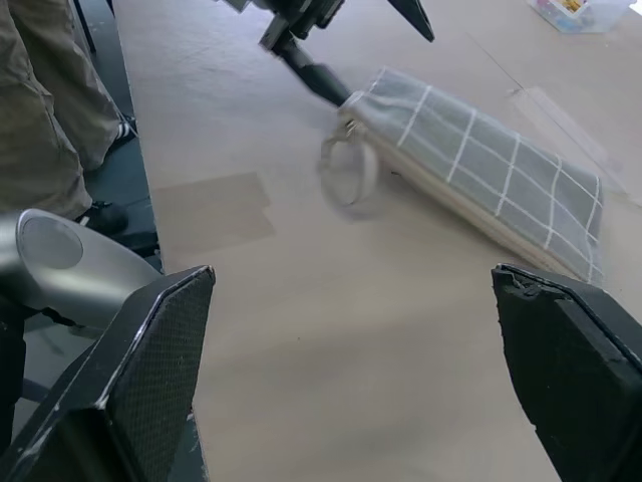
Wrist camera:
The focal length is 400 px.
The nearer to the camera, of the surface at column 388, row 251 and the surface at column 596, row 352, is the surface at column 596, row 352.
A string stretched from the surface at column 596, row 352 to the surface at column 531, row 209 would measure 10.1in.
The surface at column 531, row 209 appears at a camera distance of 11.4in.
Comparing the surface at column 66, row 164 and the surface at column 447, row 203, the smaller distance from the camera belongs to the surface at column 447, row 203.
